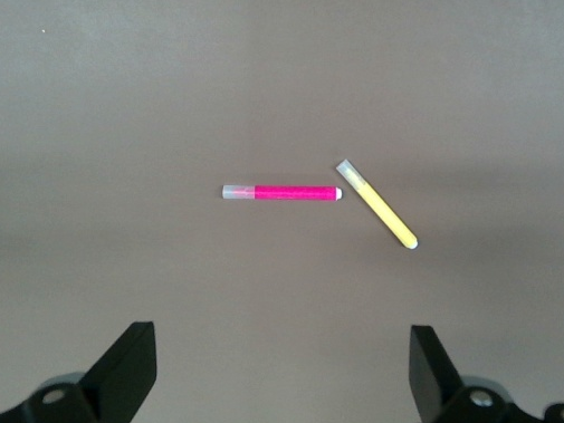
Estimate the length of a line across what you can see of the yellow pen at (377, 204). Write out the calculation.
Physical size ~ 13.5 cm
Endpoints: (341, 163), (415, 247)
Size in pixels = sqrt((415 - 341)**2 + (247 - 163)**2) = 112 px
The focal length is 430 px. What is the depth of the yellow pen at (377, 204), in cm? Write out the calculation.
Depth = focal length * physical size / size in pixels = 430 * 13.5 / 112 = 51.8 cm
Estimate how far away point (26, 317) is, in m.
0.521
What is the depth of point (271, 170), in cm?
49.3
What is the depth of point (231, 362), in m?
0.545
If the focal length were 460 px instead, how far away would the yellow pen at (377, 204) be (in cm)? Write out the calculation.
Depth = focal length * physical size / size in pixels = 460 * 13.5 / 112 = 55.4 cm
